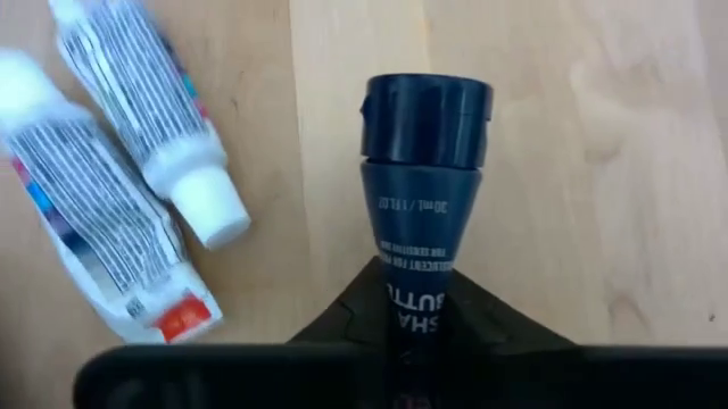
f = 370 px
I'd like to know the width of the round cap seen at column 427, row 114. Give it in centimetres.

1.7 centimetres

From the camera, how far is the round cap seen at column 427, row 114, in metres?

0.069 metres

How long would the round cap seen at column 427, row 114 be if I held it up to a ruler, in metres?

0.025 metres

